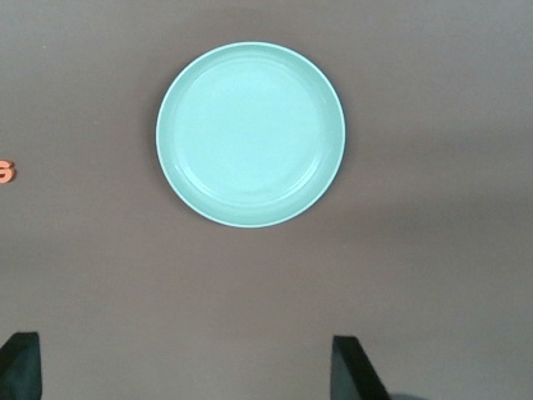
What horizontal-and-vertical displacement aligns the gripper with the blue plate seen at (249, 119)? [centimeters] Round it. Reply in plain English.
The end effector points straight at the blue plate seen at (249, 119) after shifting 4 cm right and 7 cm up.

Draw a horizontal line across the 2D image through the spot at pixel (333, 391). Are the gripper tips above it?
Yes.

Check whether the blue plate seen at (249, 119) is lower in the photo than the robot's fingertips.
No.

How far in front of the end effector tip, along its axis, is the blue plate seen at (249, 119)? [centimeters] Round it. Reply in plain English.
The along-axis distance from the fingertips to the blue plate seen at (249, 119) works out to 38 cm.

